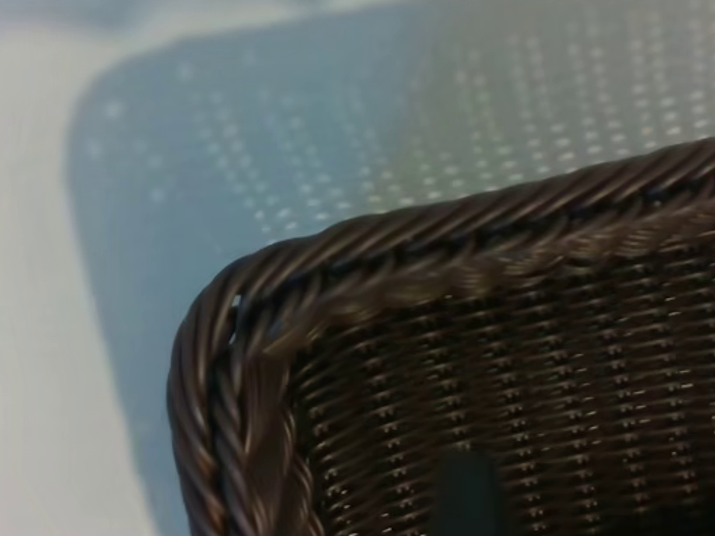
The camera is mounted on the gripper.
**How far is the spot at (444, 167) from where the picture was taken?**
11.5 inches

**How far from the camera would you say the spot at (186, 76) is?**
10.4 inches

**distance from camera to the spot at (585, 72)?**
11.9 inches

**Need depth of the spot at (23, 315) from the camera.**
10.2 inches

